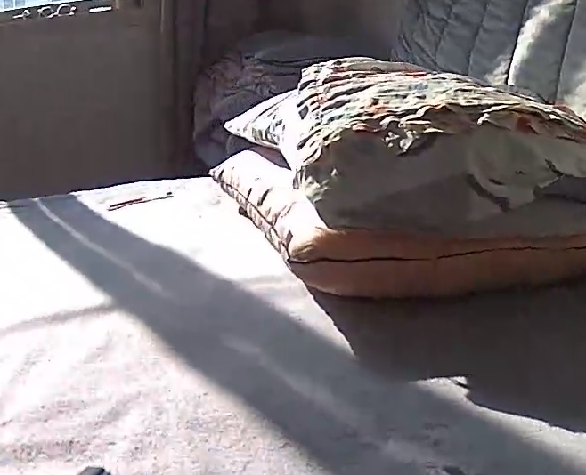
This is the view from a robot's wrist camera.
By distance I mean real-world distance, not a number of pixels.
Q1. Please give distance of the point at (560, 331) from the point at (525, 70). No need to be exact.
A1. 53 centimeters

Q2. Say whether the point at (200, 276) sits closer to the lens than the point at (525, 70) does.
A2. yes

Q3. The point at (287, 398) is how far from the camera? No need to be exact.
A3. 52 centimeters

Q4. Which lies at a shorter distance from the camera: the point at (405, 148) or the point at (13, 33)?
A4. the point at (405, 148)

